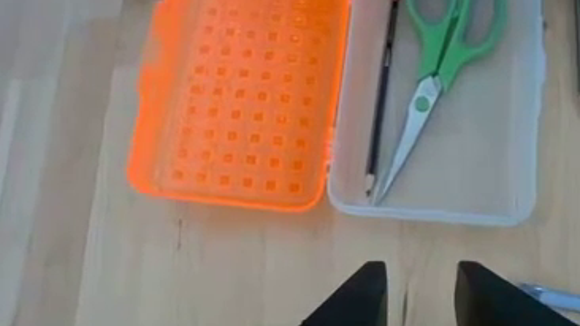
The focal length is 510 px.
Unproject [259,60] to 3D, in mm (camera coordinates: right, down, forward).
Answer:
(-22, -78, 415)

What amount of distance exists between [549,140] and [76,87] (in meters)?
0.376

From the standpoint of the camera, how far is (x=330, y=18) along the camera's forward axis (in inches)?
16.32

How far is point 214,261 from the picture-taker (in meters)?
0.374

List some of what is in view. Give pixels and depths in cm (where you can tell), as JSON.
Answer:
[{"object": "green-handled scissors", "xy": [439, 48], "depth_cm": 37.4}, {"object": "clear case", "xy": [495, 184]}]

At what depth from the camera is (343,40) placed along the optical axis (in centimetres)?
40.1

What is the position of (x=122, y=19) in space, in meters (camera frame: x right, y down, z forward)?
(-0.139, -0.120, 0.473)

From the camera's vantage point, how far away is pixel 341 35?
1.330 feet

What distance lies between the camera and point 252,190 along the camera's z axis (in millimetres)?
378

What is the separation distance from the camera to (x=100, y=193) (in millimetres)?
419

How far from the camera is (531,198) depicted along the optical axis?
0.308m

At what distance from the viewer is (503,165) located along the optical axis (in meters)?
0.340

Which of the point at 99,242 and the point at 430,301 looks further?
the point at 99,242

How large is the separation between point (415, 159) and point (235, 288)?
0.157 metres

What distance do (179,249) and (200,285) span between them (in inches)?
1.27

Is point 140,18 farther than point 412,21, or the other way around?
point 140,18

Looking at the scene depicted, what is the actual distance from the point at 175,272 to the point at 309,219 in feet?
0.342
